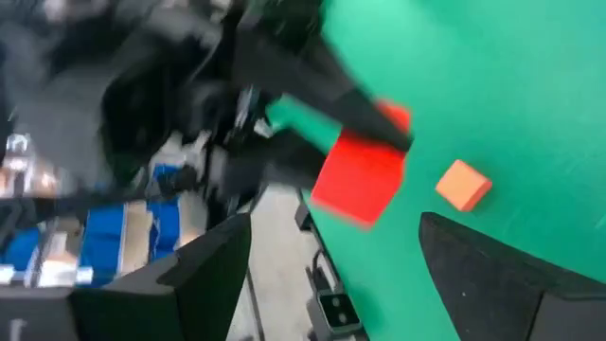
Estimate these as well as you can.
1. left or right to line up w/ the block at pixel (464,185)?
right
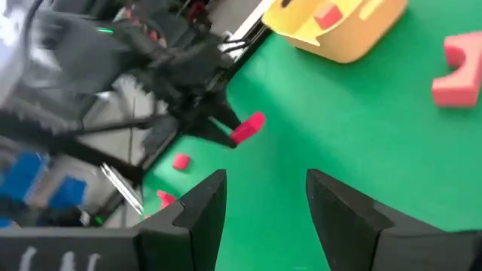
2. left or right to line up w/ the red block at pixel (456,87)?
right
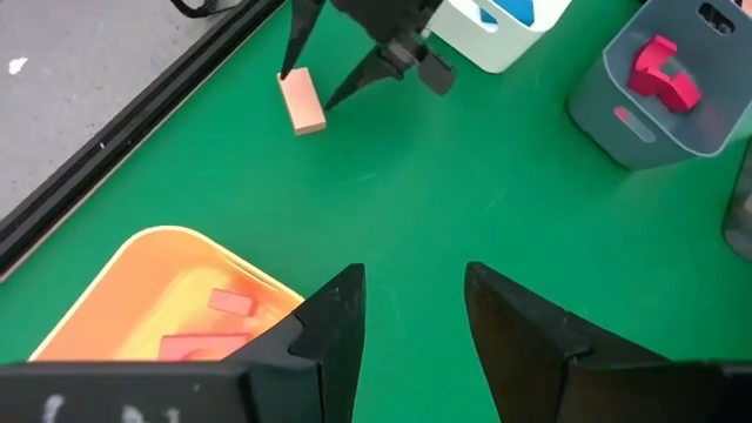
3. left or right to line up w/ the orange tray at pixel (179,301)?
left
